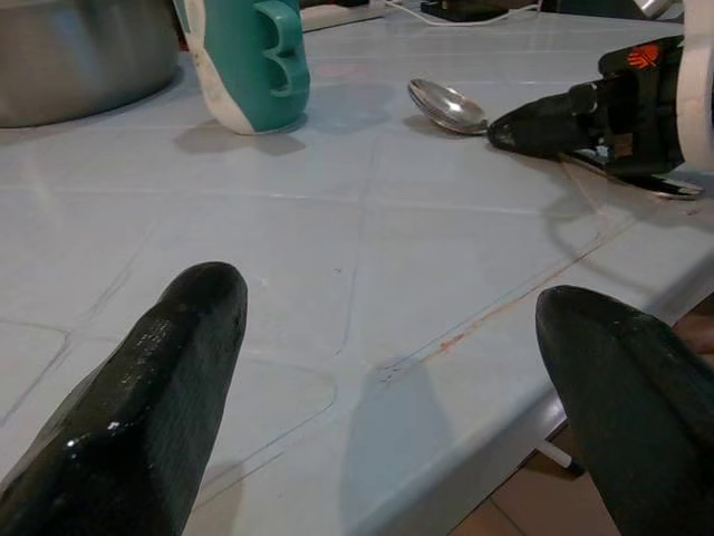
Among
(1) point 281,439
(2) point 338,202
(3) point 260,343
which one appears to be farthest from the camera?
(2) point 338,202

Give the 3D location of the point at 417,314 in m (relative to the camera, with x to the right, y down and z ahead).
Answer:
(0.021, 0.017, 0.168)

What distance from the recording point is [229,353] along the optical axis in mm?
92

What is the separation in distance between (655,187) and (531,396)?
0.148 m

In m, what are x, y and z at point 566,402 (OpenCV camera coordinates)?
(0.040, 0.026, 0.089)

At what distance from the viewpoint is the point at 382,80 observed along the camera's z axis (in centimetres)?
41.7

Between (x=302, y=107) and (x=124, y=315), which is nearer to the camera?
(x=124, y=315)

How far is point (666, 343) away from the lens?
69 mm

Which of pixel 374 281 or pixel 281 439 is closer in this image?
pixel 281 439

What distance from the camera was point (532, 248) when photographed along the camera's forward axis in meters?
0.194

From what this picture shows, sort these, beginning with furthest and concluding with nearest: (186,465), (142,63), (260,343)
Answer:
(142,63)
(260,343)
(186,465)

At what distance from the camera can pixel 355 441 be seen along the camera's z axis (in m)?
0.129

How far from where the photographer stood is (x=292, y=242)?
0.699ft

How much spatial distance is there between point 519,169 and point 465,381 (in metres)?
0.153

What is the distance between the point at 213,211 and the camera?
0.807 feet

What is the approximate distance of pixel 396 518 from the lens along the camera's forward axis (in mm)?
117

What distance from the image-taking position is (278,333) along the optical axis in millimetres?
166

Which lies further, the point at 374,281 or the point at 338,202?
the point at 338,202

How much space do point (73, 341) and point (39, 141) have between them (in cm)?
30.1

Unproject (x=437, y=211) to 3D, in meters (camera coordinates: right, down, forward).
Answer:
(0.038, -0.029, 0.224)

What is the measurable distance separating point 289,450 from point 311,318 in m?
0.053

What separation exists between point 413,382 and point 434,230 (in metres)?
0.088

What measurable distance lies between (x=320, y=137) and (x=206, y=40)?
0.306ft
